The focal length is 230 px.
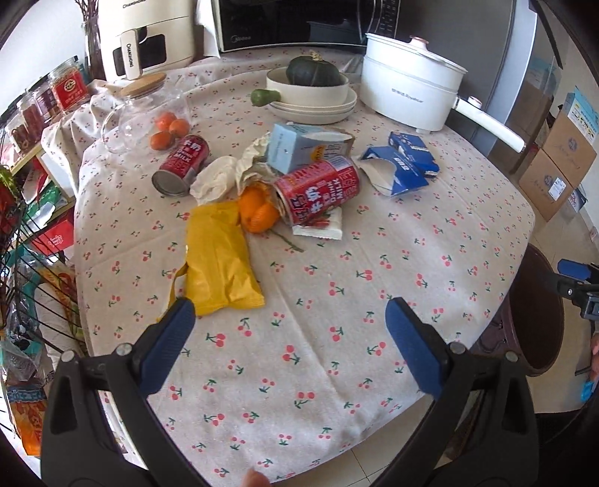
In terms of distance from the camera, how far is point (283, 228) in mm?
250

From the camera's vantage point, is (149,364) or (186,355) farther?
(186,355)

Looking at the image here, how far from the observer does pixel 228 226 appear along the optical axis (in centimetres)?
22.7

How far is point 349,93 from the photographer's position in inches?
14.46

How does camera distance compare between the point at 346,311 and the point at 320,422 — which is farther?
the point at 346,311

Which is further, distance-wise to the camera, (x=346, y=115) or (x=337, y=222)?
(x=346, y=115)

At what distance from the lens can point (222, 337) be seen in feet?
0.60

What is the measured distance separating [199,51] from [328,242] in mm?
573

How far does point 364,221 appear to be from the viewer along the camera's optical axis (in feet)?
0.84

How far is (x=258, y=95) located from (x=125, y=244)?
0.919 ft

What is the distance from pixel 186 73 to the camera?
36.3cm

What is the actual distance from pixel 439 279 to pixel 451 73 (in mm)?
385

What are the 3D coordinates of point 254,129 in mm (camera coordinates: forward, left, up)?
(358, 59, 180)

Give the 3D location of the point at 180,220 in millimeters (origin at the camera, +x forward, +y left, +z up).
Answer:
(252, 130, 19)

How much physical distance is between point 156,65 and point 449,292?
653 millimetres

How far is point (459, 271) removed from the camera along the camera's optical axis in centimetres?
20.8

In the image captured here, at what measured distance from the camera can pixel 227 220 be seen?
0.23 meters

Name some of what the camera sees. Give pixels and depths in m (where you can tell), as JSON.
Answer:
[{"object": "wire rack", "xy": [22, 262]}, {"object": "cherry-print tablecloth", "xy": [337, 299], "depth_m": 0.205}, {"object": "yellow snack bag", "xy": [219, 262], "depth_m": 0.200}, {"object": "pale blue carton", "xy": [299, 148], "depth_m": 0.223}, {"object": "green squash", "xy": [312, 72], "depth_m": 0.314}, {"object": "microwave", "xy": [292, 22]}]
